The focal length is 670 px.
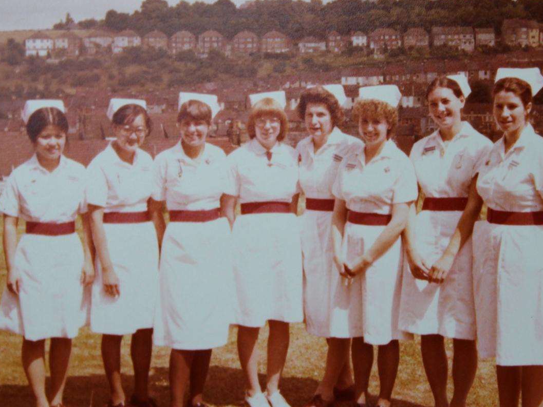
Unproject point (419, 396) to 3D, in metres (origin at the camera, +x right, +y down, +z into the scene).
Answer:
(1.20, 1.57, 5.48)

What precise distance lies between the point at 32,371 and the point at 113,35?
17342mm

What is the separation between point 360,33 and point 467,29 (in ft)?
7.93

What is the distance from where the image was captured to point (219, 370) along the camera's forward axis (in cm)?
624

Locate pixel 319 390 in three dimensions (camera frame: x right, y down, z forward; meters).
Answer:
(0.37, 1.42, 5.14)

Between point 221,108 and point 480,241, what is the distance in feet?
8.28

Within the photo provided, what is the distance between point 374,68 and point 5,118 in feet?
41.0

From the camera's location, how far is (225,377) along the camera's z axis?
602 centimetres

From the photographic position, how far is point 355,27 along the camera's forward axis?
14.0 m

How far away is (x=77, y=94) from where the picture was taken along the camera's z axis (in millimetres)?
19711

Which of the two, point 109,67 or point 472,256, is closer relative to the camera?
point 472,256

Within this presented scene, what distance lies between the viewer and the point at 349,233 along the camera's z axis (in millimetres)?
4733

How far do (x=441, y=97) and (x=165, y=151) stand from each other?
1965mm

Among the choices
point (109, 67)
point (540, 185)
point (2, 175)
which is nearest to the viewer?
point (540, 185)

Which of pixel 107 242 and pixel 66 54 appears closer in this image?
pixel 107 242

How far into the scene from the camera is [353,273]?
4675mm

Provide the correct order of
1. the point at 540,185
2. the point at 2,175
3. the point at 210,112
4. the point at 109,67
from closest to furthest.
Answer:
the point at 540,185
the point at 210,112
the point at 2,175
the point at 109,67

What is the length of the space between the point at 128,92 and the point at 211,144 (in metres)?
17.4

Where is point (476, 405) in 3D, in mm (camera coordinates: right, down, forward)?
(1593, 1573, 5265)

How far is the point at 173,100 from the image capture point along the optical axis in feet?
21.6

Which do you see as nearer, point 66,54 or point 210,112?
point 210,112

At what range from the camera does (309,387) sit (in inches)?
227

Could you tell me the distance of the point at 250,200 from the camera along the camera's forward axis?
4.93 meters
